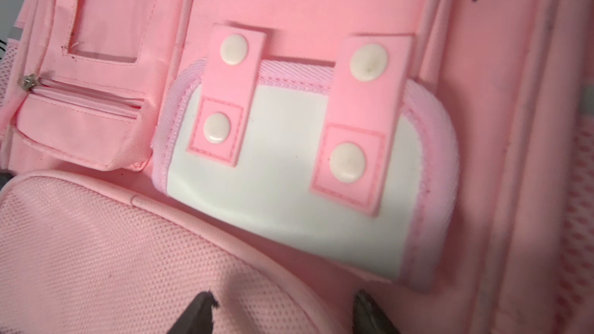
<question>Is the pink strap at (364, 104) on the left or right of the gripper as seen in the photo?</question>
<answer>right</answer>
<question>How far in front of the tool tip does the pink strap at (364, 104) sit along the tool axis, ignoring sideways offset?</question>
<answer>1.8 centimeters</answer>
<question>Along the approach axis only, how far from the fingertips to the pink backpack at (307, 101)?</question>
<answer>2.6 centimeters</answer>
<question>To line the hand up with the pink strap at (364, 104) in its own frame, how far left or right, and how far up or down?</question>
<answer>right by 2.6 centimeters, then up by 5.6 centimeters</answer>
